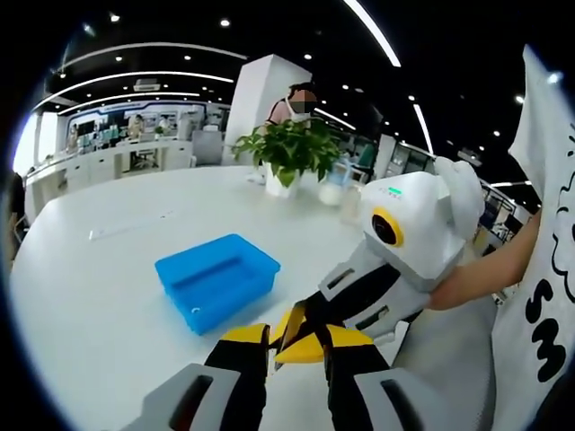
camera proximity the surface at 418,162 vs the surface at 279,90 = The surface at 279,90.
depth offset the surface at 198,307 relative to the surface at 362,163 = -1.50 meters.
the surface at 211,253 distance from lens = 0.31 meters.
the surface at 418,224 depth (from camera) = 0.09 meters.
